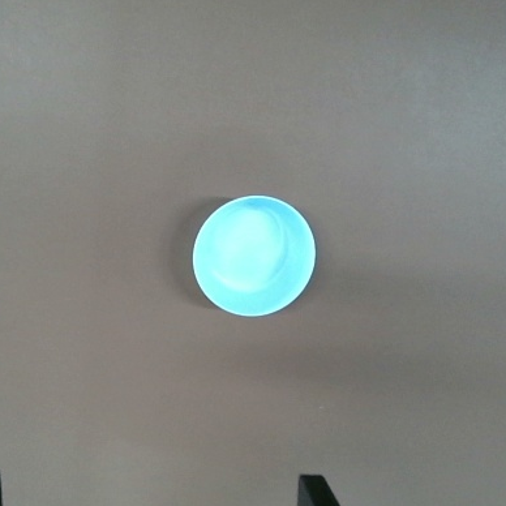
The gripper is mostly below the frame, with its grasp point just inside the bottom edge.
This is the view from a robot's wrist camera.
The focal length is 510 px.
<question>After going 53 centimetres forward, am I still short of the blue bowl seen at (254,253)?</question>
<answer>No</answer>
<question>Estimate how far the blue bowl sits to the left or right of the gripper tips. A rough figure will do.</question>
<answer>Close to 9 centimetres to the right.</answer>
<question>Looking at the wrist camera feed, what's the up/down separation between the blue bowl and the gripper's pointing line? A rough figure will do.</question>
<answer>A correction of 7 centimetres up.</answer>
